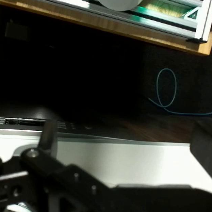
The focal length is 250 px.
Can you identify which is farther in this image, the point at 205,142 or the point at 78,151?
the point at 78,151

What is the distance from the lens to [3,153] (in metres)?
0.515

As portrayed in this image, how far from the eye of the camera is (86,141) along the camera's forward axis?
0.607 metres

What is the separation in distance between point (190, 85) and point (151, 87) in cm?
29.8

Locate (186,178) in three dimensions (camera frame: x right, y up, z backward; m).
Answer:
(0.211, -0.195, -0.697)

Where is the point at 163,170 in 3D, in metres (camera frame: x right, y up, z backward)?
(0.148, -0.168, -0.676)

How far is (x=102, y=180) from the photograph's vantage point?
632 mm

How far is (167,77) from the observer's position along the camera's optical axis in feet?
5.840

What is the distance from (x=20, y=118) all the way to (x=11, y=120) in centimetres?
3.1

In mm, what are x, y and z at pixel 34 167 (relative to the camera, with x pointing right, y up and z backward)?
(-30, -26, -103)

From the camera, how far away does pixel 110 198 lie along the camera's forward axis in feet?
0.265

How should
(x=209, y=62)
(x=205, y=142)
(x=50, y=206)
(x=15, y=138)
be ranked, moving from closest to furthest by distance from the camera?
(x=50, y=206) < (x=205, y=142) < (x=15, y=138) < (x=209, y=62)

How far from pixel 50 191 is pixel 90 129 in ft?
2.028

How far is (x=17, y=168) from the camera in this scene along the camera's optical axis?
0.108 metres

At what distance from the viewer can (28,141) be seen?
0.540 metres

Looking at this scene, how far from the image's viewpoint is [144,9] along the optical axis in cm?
67.4

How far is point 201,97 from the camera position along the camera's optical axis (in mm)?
1880

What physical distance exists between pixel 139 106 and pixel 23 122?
3.808 feet

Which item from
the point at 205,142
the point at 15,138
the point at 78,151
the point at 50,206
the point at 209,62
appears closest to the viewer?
the point at 50,206

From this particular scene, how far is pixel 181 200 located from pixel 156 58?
170.7cm

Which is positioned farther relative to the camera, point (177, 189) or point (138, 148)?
point (138, 148)

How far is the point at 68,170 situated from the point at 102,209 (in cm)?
2.6

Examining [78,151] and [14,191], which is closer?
[14,191]
